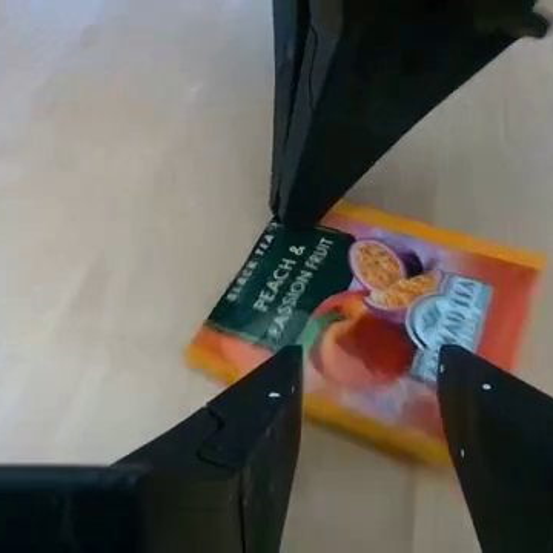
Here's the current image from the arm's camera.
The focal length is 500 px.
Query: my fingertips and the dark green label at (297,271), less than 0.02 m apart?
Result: no
